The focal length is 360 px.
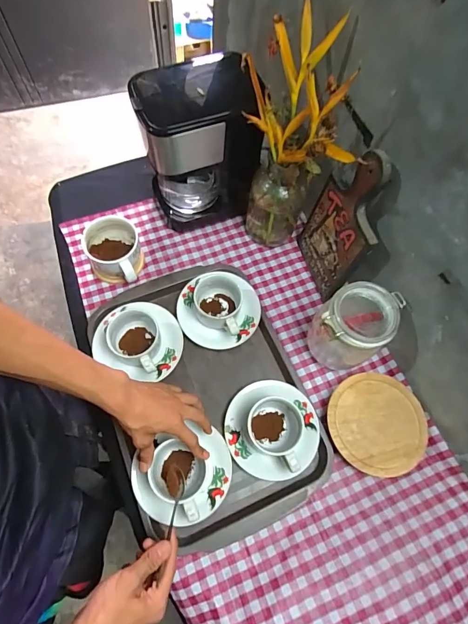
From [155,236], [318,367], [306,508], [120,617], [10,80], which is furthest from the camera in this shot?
[10,80]

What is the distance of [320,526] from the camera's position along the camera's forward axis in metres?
0.539

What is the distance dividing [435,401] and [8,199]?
5.404ft

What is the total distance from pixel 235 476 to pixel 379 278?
1.254ft

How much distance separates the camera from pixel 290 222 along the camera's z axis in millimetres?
700

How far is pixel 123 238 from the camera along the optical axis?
2.209 feet

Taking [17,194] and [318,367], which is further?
[17,194]

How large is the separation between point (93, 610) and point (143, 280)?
468mm

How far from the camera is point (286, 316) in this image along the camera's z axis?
2.209ft

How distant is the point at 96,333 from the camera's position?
0.611 m

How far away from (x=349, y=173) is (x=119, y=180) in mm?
466

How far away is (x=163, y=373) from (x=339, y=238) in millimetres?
361

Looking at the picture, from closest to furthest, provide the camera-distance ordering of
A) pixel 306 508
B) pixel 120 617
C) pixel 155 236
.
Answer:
1. pixel 120 617
2. pixel 306 508
3. pixel 155 236

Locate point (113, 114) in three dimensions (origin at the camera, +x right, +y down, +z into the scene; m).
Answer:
(-0.530, -0.867, 1.556)

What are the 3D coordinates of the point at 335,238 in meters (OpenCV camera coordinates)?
(0.166, -0.122, 0.595)

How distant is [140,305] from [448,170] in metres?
0.492

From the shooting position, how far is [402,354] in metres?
0.604

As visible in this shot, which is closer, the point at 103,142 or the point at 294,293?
the point at 294,293

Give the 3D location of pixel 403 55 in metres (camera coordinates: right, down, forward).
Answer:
(0.194, -0.295, 0.414)

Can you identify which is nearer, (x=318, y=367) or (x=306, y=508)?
(x=306, y=508)

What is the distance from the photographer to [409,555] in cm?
51.0

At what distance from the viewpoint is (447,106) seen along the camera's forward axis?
0.391m

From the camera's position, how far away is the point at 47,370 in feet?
1.226
